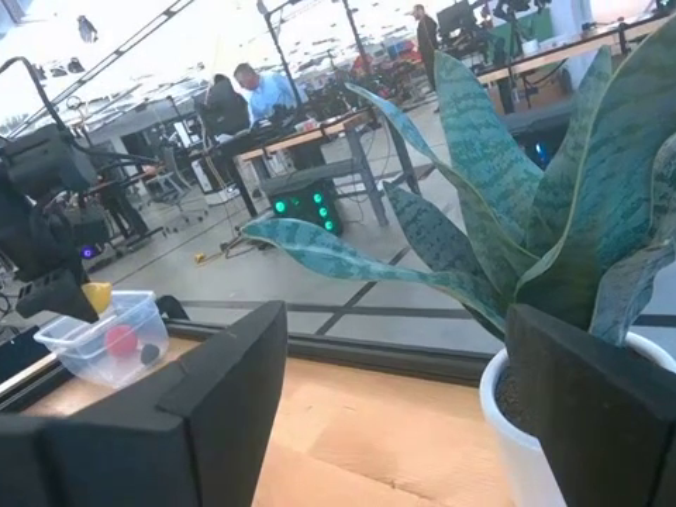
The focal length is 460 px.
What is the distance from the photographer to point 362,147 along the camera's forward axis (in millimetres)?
3430

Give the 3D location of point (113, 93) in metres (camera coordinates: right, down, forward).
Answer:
(-2.194, -1.565, 4.571)

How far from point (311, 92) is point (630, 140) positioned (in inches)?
155.02

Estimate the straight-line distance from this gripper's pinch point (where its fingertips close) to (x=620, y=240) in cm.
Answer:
10.2

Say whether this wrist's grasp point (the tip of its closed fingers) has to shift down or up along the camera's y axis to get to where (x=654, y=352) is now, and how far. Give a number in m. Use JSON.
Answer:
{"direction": "down", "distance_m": 0.028}

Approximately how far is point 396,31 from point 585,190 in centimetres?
421.6

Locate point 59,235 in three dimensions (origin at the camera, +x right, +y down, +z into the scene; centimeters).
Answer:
(-31.5, -2.0, 53.4)

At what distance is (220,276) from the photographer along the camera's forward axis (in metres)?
3.853

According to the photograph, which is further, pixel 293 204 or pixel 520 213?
pixel 293 204

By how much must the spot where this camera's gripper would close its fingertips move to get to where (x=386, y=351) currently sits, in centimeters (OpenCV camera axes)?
(2.9, 7.1, 30.8)

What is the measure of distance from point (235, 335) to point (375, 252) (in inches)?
118.67

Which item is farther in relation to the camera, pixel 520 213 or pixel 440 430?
pixel 440 430

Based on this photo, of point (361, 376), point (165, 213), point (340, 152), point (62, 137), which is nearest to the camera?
point (361, 376)

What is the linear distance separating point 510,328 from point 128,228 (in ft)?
17.453

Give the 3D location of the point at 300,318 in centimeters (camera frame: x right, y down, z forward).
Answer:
(-20.6, 36.5, 258.7)

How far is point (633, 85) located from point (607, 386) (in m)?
0.068

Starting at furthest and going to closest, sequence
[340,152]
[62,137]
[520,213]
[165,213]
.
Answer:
[165,213] > [340,152] > [62,137] > [520,213]

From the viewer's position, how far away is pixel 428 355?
385 mm

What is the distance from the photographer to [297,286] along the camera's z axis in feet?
9.962

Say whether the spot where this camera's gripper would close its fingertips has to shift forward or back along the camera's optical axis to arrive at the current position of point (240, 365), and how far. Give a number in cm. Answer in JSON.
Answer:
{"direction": "back", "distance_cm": 3.5}

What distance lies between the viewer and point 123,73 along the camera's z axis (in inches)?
179.22

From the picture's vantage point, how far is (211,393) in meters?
0.065

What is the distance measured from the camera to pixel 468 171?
0.740 feet

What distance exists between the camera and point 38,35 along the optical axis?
14.603ft

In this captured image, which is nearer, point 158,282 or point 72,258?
point 72,258

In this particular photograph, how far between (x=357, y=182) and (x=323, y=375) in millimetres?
3188

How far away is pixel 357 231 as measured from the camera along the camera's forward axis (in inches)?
141.38
